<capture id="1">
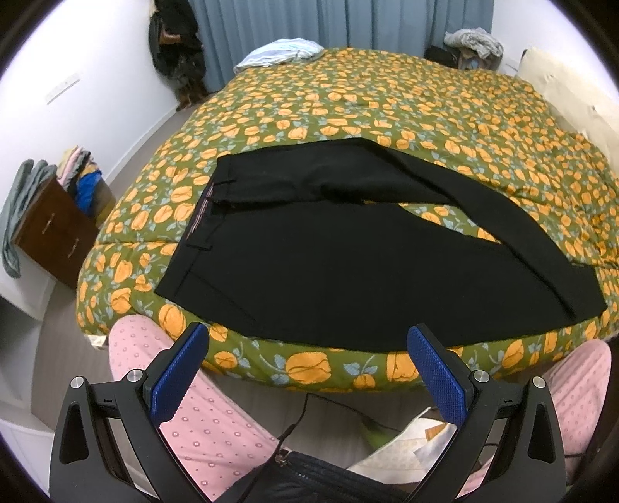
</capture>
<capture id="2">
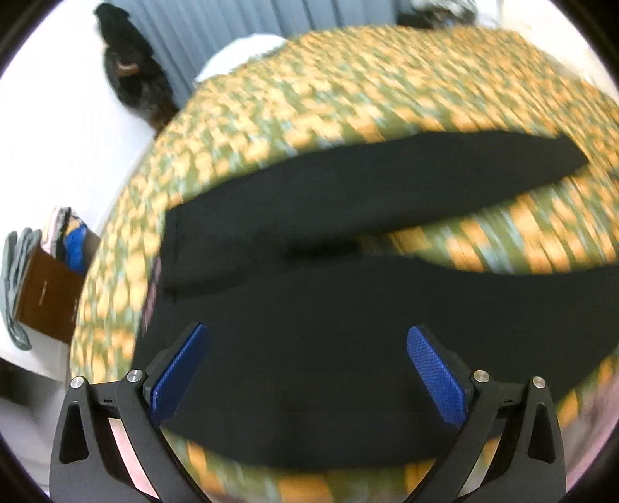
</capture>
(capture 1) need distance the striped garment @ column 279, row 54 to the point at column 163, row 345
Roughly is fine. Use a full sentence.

In the real scene, the striped garment @ column 279, row 54 and the point at column 163, row 345 are separated by 149 centimeters, point to point.

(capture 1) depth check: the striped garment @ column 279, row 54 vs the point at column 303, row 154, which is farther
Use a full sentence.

Ranking the striped garment @ column 279, row 54 and the point at column 303, row 154 by depth, the farther comes out as the striped garment @ column 279, row 54.

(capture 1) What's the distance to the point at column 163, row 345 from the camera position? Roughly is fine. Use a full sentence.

The estimated depth of the point at column 163, row 345 from the camera is 25 centimeters.

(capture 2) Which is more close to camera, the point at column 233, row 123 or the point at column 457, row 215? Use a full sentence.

Of the two, the point at column 233, row 123 and the point at column 457, row 215, the one nearest the camera is the point at column 457, row 215.

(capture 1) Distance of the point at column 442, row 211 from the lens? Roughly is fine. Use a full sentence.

The point at column 442, row 211 appears at a camera distance of 38 centimeters.

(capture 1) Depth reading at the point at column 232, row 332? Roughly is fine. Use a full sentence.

The estimated depth of the point at column 232, row 332 from the camera is 29 centimeters.

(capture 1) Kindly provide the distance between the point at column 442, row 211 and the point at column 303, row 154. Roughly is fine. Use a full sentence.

The Euclidean distance from the point at column 442, row 211 to the point at column 303, row 154 measures 30 centimeters.

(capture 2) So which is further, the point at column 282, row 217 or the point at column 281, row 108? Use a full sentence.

Of the point at column 282, row 217 and the point at column 281, row 108, the camera is farther from the point at column 281, row 108.

